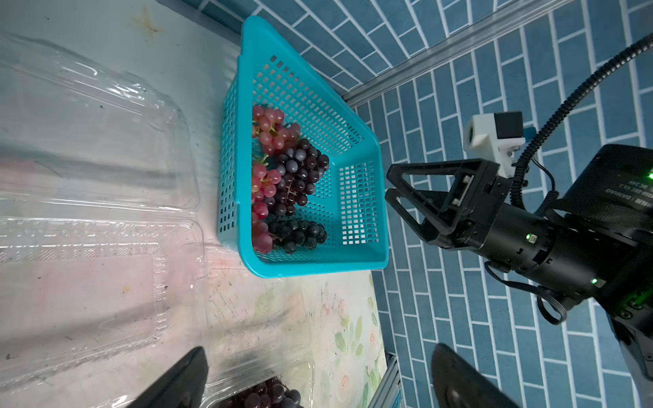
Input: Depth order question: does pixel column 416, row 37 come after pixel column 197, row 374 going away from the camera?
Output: Yes
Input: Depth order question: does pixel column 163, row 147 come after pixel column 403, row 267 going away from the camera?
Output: No
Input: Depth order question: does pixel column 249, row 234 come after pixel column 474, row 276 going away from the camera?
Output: No
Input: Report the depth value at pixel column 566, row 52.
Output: Approx. 0.420 m
